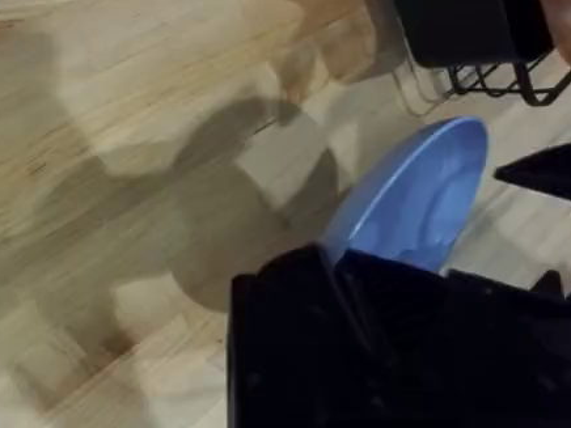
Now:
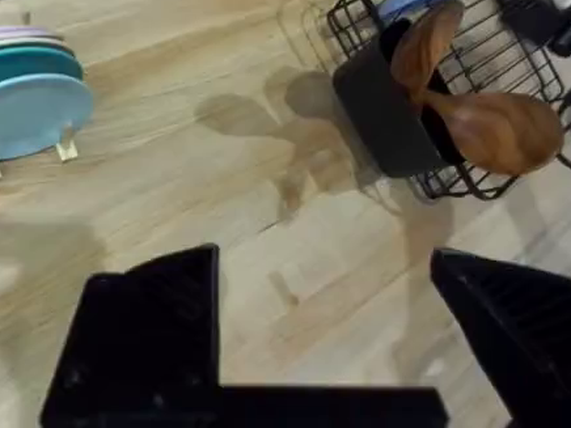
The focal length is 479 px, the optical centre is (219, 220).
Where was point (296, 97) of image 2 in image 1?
out of view
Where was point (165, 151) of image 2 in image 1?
[121, 8]
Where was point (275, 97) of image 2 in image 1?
out of view
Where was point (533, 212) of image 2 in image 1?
[555, 112]
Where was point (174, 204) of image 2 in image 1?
[135, 94]
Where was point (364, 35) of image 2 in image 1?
out of view
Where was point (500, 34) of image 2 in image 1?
out of view
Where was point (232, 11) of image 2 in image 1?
out of view
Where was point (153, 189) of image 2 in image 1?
[104, 69]
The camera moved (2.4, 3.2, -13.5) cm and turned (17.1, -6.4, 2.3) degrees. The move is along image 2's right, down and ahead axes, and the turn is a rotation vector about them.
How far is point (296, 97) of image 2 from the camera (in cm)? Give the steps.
Same point in image 1: out of view, so can't triangulate
Estimated depth: about 56.5 cm
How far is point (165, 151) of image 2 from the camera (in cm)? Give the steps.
Same point in image 1: (121, 8)
Lens distortion: small
Without the rotation = (121, 8) rotated by (-17.1, 6.4, -2.3) degrees = (177, 168)
Disparity in y = 168 - 151 = 17 px
Pixels from centre = 168 - 220 = -52 px
Depth = (focal length * move down - pixels from centre * move ahead) / disparity = (479 * 3.2 - (-52) * (-13.5)) / 17 = (1532.8 - 702) / 17 = 830.8 / 17 = 48.9 cm
